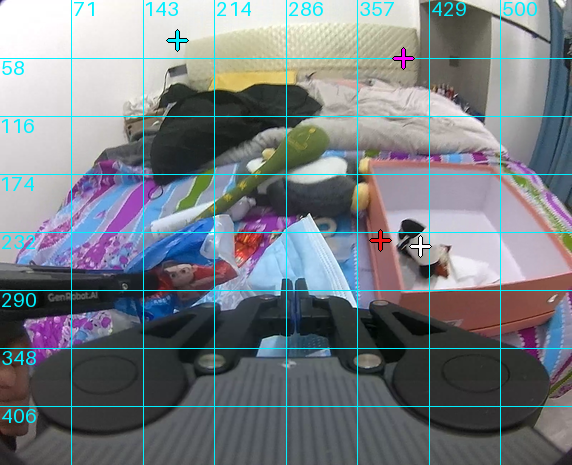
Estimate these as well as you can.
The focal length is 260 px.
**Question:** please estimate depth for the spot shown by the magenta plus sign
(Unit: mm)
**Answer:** about 1645mm

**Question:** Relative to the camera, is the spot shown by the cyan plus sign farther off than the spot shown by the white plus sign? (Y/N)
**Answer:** Y

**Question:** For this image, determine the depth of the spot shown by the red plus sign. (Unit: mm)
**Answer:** about 366mm

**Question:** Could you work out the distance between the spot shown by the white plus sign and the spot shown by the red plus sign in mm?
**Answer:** about 68mm

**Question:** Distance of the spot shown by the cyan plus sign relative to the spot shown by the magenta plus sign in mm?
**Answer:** about 1818mm

